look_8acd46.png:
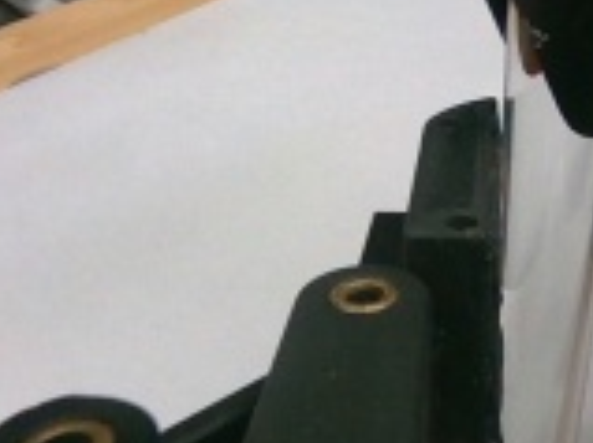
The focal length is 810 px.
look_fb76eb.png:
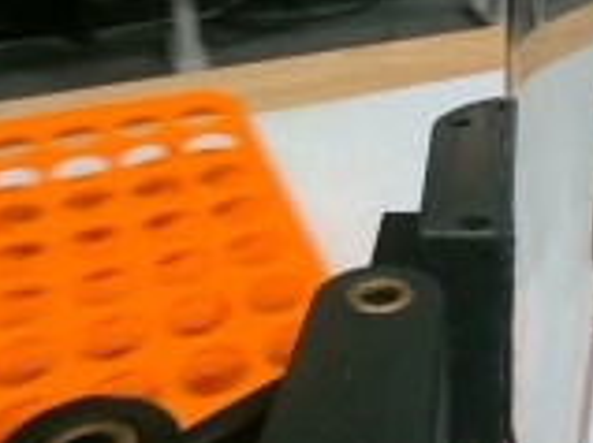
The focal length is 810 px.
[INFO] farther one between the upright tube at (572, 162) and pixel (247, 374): pixel (247, 374)
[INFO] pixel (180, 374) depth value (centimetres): 23
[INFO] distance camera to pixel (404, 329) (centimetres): 7
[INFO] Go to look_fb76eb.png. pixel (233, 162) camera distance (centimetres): 31
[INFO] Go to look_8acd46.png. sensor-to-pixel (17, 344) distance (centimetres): 31
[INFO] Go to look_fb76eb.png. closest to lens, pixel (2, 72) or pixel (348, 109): pixel (348, 109)
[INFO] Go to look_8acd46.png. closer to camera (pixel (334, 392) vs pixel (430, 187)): pixel (334, 392)
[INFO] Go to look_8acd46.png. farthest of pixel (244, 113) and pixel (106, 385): pixel (244, 113)
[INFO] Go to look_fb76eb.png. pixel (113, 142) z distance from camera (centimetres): 32
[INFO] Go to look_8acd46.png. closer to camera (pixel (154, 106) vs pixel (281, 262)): pixel (281, 262)
